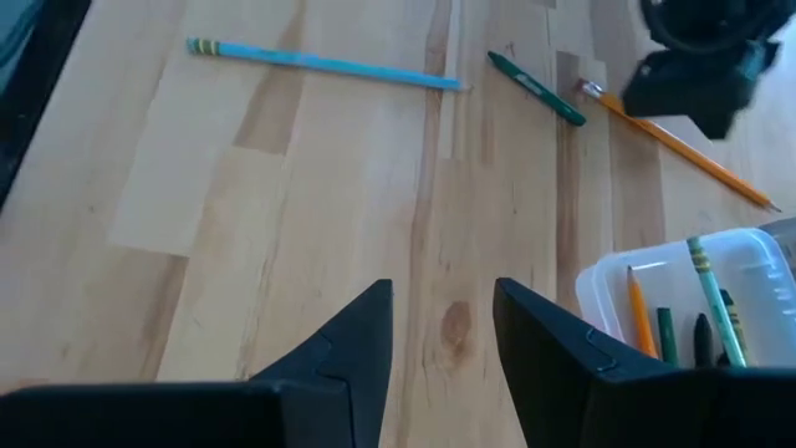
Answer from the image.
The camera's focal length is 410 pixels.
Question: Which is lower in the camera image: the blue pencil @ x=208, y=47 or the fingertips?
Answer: the fingertips

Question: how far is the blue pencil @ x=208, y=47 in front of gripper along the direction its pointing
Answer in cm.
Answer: 17.7 centimetres

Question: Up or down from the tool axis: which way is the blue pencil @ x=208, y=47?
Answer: up

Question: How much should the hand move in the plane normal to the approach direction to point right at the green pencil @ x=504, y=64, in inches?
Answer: 2.4 inches to the right, 2.5 inches up

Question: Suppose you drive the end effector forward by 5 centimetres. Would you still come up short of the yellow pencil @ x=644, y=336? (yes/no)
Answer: yes

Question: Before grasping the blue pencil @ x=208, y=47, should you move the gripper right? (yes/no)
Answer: no

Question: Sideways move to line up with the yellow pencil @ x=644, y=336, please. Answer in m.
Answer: 0.140 metres to the right

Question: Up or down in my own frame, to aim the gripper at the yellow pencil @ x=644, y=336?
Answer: down

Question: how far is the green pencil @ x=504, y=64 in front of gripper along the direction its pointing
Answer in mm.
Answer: 223 millimetres

